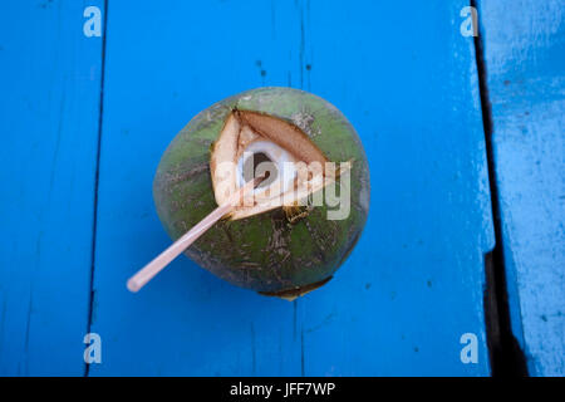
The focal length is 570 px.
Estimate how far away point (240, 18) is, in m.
0.735
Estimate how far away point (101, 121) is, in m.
0.720
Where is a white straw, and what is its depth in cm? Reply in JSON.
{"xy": [188, 238], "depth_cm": 43.7}
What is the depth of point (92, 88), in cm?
72.9
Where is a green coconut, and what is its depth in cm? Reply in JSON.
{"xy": [264, 231], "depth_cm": 51.5}
